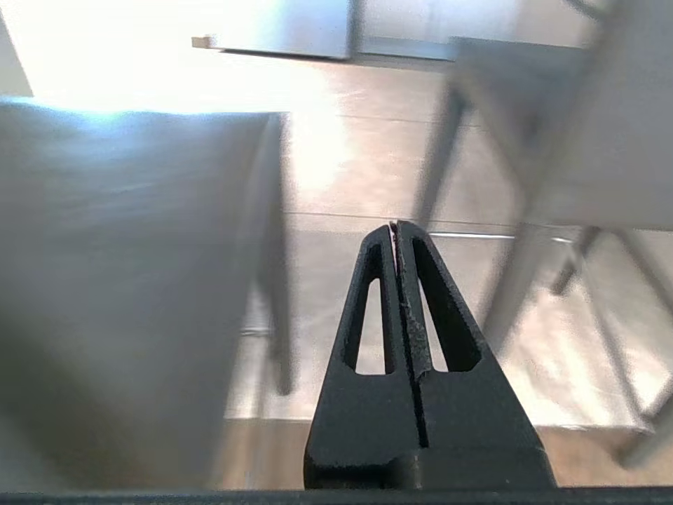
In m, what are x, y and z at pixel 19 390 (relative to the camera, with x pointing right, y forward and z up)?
(-0.160, 0.236, -0.070)

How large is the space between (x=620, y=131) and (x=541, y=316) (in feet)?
2.576

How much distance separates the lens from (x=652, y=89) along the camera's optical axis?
0.336 m

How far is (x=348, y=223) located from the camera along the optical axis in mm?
1273

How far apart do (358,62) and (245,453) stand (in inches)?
71.73

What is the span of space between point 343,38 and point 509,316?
1.838m

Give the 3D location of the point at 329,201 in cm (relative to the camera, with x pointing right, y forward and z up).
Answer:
(-1.7, 133.8, 15.1)

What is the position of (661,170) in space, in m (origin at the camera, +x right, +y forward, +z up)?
(0.289, 0.383, 0.073)

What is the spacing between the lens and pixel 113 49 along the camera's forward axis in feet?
6.637

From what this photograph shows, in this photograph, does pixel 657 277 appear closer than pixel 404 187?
Yes

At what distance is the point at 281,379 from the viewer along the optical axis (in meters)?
0.836

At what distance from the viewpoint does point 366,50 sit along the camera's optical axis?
7.136 ft

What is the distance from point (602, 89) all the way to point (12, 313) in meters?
0.432

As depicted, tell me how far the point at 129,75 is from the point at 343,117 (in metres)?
0.893

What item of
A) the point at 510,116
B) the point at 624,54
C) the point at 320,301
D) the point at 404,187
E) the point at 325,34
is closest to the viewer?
the point at 624,54

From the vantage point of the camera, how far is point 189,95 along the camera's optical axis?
178.4 centimetres

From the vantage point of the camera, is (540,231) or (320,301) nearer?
(540,231)

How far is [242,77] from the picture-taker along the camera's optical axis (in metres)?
1.927

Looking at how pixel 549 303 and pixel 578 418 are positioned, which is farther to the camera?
pixel 549 303

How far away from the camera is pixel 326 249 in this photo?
118.9 centimetres

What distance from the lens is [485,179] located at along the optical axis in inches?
58.28

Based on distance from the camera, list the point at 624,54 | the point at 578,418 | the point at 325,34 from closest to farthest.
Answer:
the point at 624,54 < the point at 578,418 < the point at 325,34

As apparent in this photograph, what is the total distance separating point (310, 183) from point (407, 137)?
0.466m
